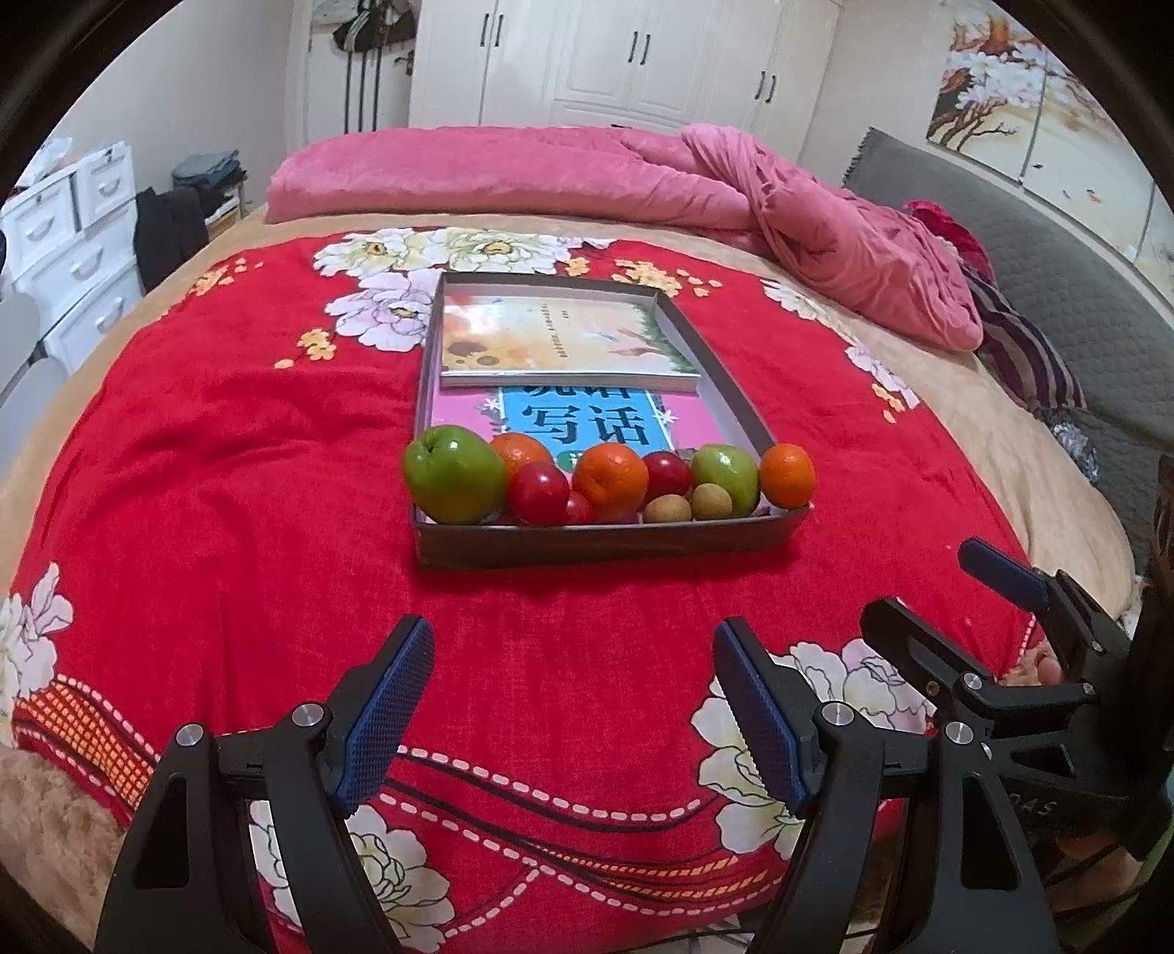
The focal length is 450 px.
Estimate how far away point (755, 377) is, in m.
0.382
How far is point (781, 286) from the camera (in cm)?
55.6
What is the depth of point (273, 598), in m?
0.182
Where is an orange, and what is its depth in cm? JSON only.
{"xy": [609, 475], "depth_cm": 22.5}
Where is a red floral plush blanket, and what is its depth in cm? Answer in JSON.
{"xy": [218, 555], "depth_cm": 18.6}
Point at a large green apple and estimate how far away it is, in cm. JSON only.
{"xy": [454, 475], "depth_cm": 18.2}
